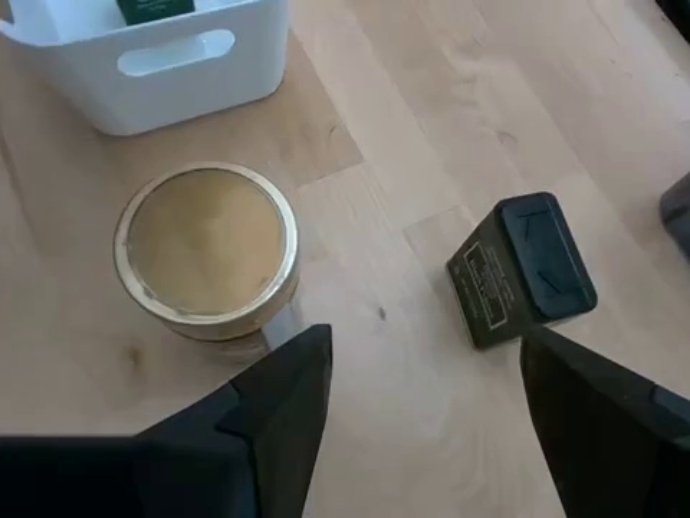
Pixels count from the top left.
Width-wise, the tan-lidded jar at 204,235 comes in at 5.7 cm.
Seen from the camera, of the tan-lidded jar at 204,235 and the white bin at 151,74 the further one is the white bin.
The 3D distance between the tan-lidded jar at 204,235 and the white bin at 151,74 comes to 13.5 cm.
